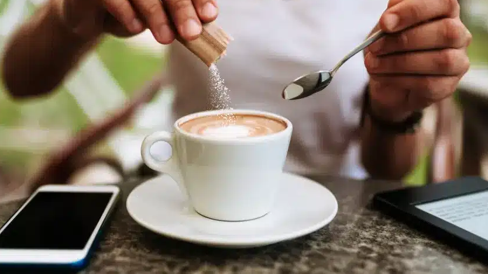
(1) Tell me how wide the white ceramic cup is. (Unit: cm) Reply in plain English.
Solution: 10 cm
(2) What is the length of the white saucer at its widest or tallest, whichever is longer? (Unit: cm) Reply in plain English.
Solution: Somewhere around 15 cm.
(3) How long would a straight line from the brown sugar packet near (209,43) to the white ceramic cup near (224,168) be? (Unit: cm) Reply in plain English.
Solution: The distance is about 10 cm.
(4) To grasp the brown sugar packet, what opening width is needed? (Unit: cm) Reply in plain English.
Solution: About 3 cm.
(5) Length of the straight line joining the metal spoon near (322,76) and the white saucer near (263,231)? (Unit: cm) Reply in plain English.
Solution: ~14 cm
